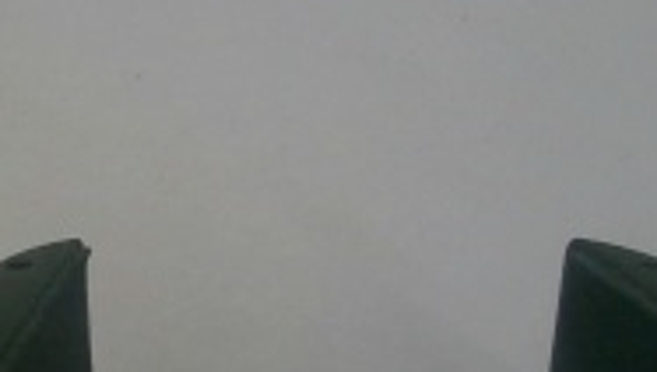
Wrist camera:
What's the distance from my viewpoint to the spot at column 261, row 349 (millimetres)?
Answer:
roughly 161 mm
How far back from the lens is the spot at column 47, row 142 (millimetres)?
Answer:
roughly 196 mm
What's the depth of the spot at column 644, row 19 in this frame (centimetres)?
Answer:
roughly 26.8 cm
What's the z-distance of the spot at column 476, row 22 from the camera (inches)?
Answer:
roughly 10.1 in
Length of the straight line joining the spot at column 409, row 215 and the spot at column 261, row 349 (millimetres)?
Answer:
roughly 54 mm
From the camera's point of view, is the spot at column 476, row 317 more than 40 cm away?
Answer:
no
